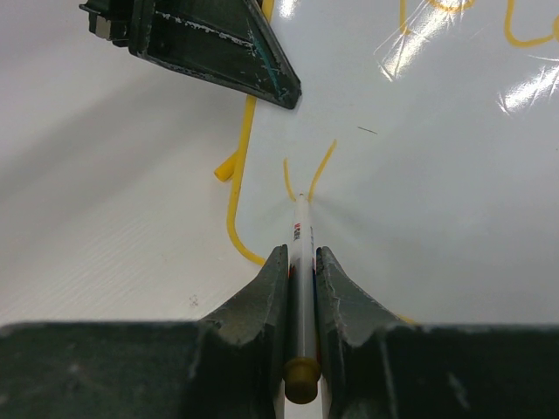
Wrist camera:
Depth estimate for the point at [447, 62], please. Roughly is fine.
0.17 meters
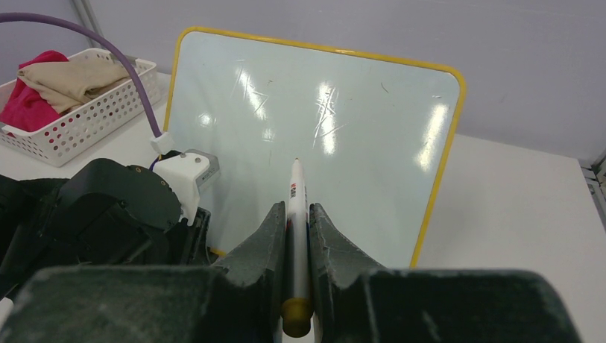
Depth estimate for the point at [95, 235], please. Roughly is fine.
0.21 meters
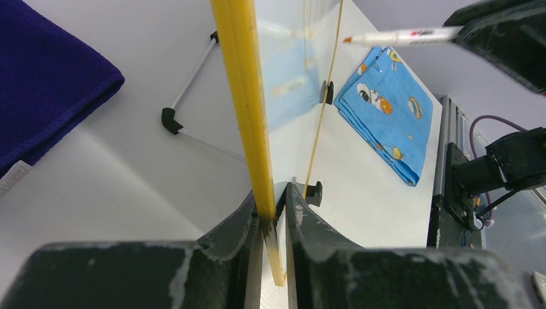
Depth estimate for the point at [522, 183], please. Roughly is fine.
0.43 meters
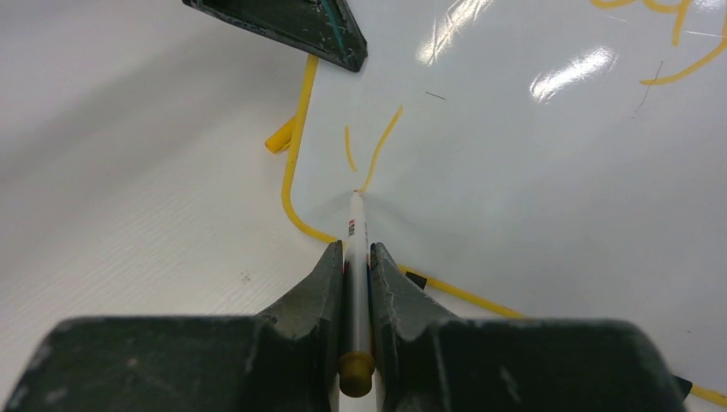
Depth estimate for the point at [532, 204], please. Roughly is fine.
0.19 meters
